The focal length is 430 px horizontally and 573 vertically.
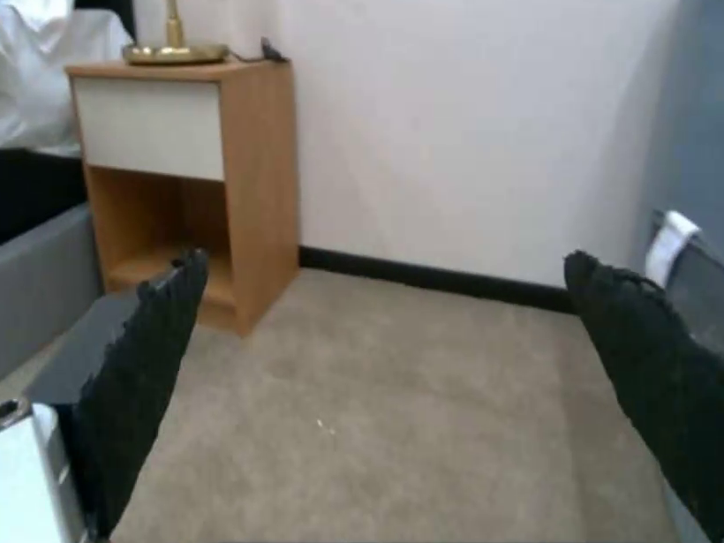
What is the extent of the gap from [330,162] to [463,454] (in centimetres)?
66.3

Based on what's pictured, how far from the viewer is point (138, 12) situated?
116.5 centimetres

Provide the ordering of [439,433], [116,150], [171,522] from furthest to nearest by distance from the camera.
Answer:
[116,150] > [439,433] > [171,522]

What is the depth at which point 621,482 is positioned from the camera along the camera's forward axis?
2.255 feet

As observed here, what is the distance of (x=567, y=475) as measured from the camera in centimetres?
69.3

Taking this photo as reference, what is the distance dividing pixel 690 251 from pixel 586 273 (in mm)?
626

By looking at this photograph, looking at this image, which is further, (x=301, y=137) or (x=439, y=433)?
(x=301, y=137)

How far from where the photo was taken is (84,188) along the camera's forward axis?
1036 millimetres

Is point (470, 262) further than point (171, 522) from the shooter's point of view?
Yes

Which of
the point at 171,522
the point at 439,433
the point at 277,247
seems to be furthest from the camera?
the point at 277,247

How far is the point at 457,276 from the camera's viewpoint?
3.700ft

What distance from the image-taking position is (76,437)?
7.2cm

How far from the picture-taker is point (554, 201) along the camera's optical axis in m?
1.012

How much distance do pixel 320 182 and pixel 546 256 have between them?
0.593m

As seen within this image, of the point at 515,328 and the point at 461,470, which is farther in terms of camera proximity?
the point at 515,328

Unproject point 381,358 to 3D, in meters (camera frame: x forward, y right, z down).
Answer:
(0.923, 0.041, 0.140)

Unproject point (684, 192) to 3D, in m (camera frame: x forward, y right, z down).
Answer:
(0.788, 0.582, -0.107)

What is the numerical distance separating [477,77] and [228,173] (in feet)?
1.887

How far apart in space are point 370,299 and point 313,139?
0.352m

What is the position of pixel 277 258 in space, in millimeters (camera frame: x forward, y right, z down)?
(1105, -219, -26)

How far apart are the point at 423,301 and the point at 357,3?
568 millimetres

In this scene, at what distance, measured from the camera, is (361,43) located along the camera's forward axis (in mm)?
1028

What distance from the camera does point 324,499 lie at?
648 mm
